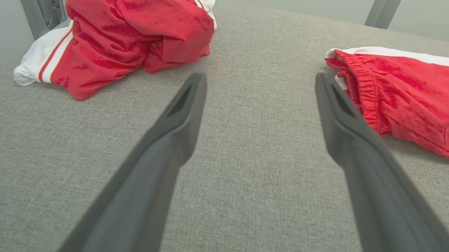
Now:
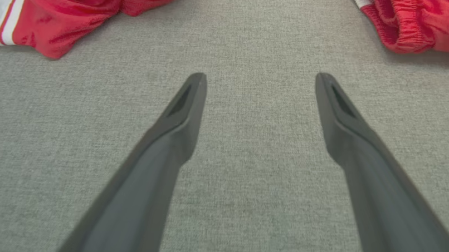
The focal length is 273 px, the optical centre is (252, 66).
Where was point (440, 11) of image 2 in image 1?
[396, 106]
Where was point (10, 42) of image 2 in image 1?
[48, 80]
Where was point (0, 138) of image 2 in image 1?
[24, 159]
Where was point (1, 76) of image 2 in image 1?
[33, 107]
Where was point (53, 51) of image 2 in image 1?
[81, 93]
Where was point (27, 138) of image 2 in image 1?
[46, 162]
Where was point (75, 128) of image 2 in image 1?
[86, 160]
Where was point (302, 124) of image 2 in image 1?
[273, 185]
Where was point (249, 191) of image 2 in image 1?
[220, 236]
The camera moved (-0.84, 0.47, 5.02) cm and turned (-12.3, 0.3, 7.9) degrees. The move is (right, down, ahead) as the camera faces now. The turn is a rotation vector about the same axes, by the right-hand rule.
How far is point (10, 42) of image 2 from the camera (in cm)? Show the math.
Same point in image 1: (48, 80)
Lens distortion: too large to triangulate
Estimated depth ≈ 21.2 cm
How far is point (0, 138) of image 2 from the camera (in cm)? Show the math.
Same point in image 1: (24, 159)
Lens distortion: too large to triangulate
Estimated depth ≈ 17.3 cm
